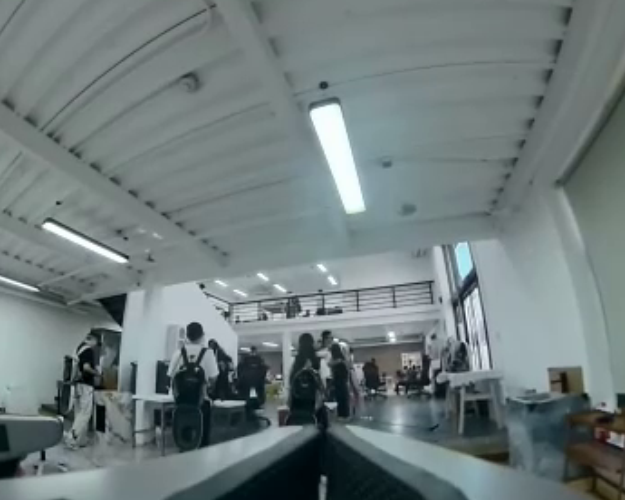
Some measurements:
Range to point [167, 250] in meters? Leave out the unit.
3.7

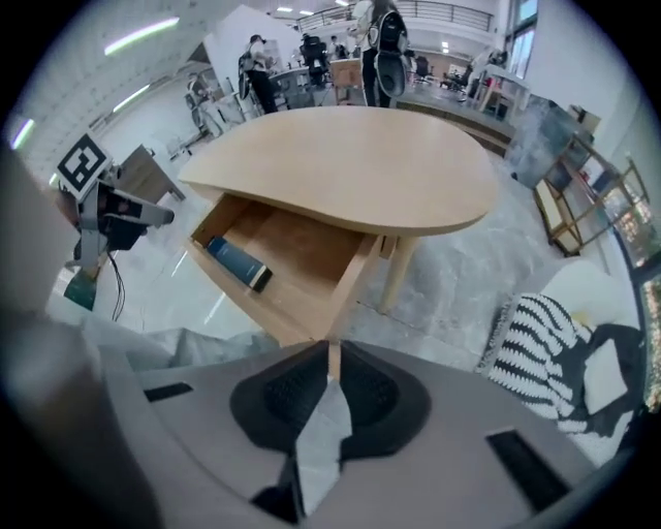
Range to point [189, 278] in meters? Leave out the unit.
0.7

